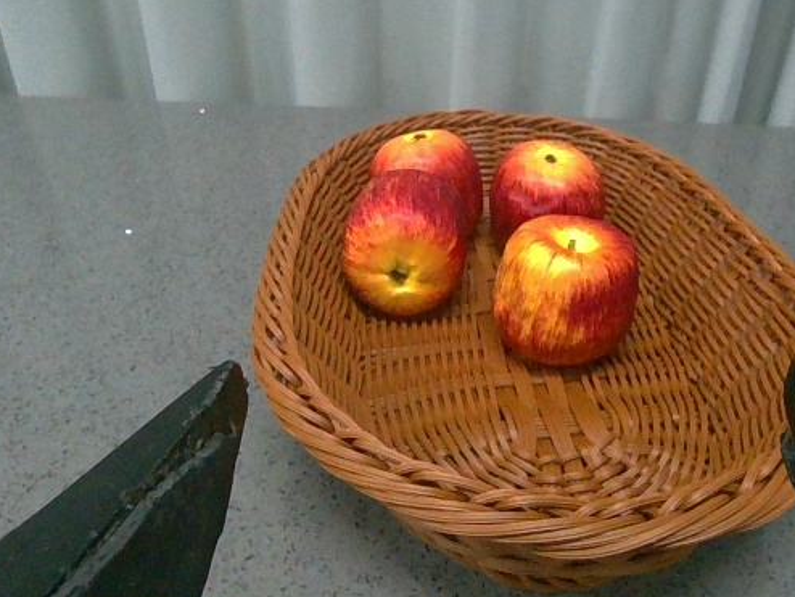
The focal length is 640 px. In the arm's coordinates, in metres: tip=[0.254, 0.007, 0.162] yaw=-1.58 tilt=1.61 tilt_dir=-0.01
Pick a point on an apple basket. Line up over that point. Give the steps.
Apple basket: at (705, 436)
Going straight down, the gripper lands: below the picture
Gap right in the picture ≈ 0.106 m
Gap up in the picture ≈ 0.121 m
Picture right, in the arm's axes = (cos(yaw), sin(yaw)) = (cos(-1.58), sin(-1.58)) = (-0.009, -1.000)
Picture up, in the arm's axes = (-sin(yaw), cos(yaw)) = (1.000, -0.009)
Move = gap right · picture right + gap up · picture up = 0.106 · (-0.009, -1.000) + 0.121 · (1.000, -0.009) = (0.120, -0.107) m
New position = tip + move = (0.254, 0.007) + (0.120, -0.107) = (0.374, -0.100) m
Length of the move = √(0.120² + (-0.107)²) = 0.161 m
Already lined up (within 0.02 m)? 0.161 ≥ 0.02, so no
